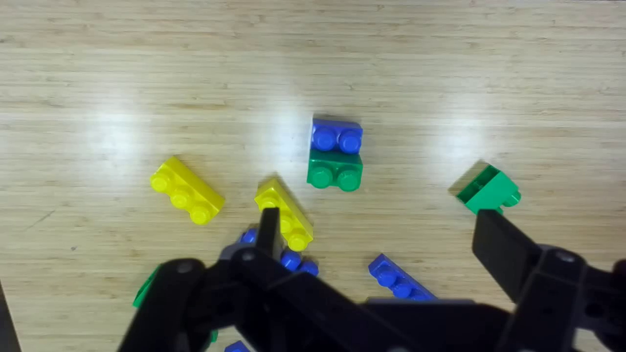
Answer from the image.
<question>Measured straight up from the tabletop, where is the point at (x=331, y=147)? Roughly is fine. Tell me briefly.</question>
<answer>The point at (x=331, y=147) is 6cm above the tabletop.</answer>
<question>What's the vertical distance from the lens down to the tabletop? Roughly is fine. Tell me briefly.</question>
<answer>The camera is 48cm above the tabletop.</answer>
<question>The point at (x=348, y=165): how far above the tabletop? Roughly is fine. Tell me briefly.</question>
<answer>The point at (x=348, y=165) is 8cm above the tabletop.</answer>
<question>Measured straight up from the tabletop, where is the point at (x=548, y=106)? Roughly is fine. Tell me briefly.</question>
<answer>Relative to the tabletop, the height of the point at (x=548, y=106) is 0cm.</answer>
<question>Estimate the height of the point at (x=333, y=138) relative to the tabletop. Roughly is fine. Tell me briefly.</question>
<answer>The point at (x=333, y=138) is 6cm above the tabletop.</answer>
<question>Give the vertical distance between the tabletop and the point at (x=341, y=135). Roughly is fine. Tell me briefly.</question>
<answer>Measured up from the tabletop, the point at (x=341, y=135) is at 5cm.</answer>
